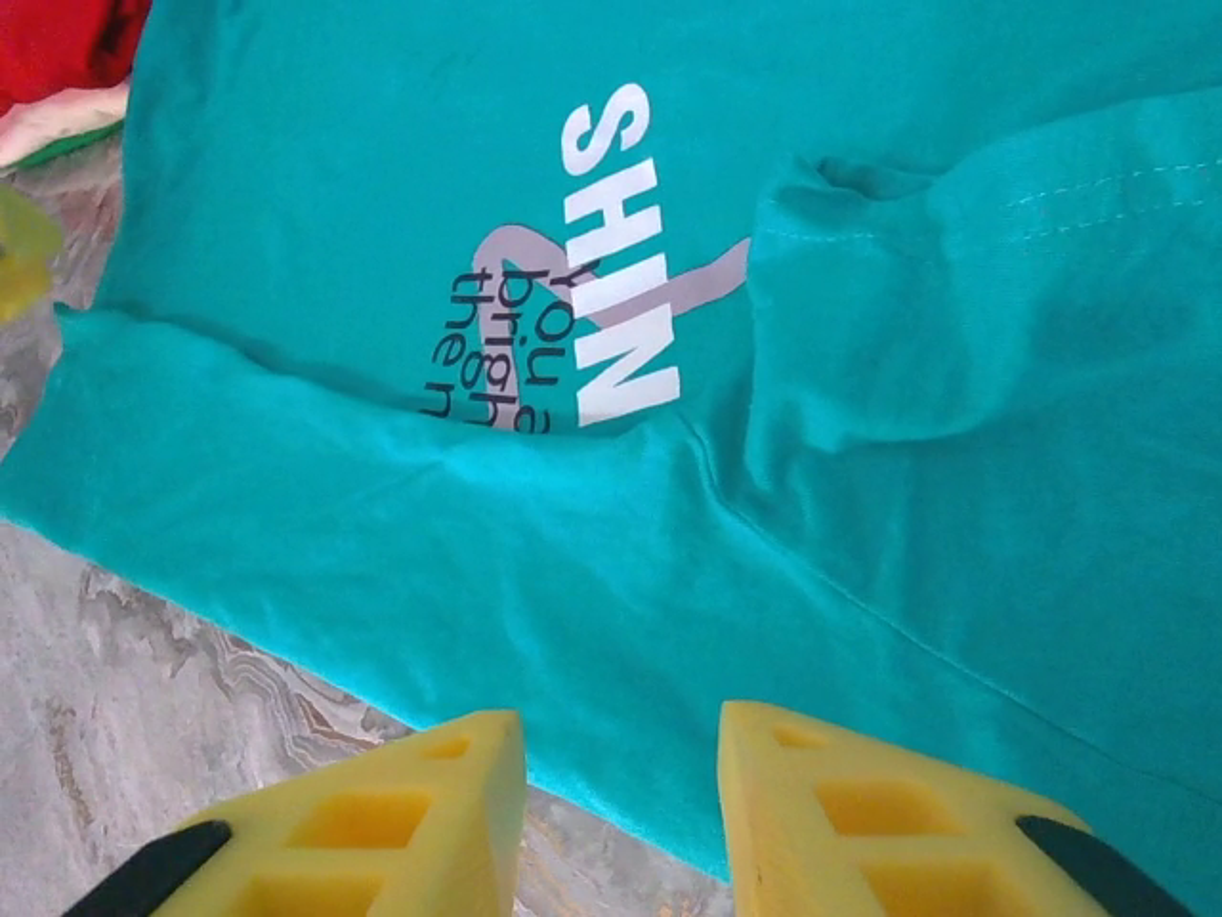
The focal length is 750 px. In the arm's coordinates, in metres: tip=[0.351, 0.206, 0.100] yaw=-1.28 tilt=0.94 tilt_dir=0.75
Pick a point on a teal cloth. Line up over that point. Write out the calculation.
Teal cloth: pixel (913, 516)
Where the gripper would land: (812, 739)
Offset right in the picture ≈ 0.027 m
Offset up in the picture ≈ 0.044 m
Picture right, in the arm's axes = (cos(yaw), sin(yaw)) = (cos(-1.28), sin(-1.28)) = (0.287, -0.958)
Picture up, in the arm's axes = (-sin(yaw), cos(yaw)) = (0.958, 0.287)
Move = offset right * picture right + offset up * picture up = 0.027 * (0.287, -0.958) + 0.044 * (0.958, 0.287) = (0.050, -0.013) m
Target = tip + move = (0.351, 0.206) + (0.050, -0.013) = (0.401, 0.193) m
Distance to move = sqrt(0.050^2 + (-0.013)^2) = 0.052 m
Lined up already (within 0.02 m)? 0.052 >= 0.02, so no
